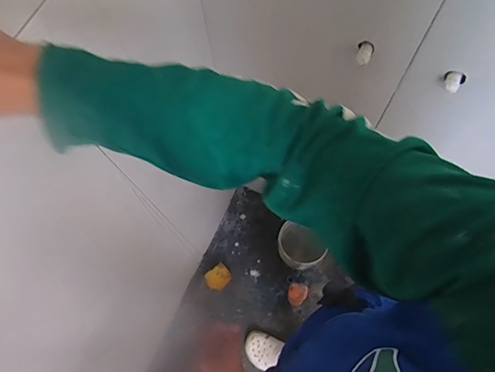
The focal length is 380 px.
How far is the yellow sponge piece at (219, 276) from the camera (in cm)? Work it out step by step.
Endpoints: (207, 285), (229, 270)
Actual size ≈ 10.3 cm
Size in pixels = √((229 - 207)² + (285 - 270)²) = 27 px
Depth = focal length · actual size / size in pixels = 380 · 10.3 / 27 = 145.0 cm
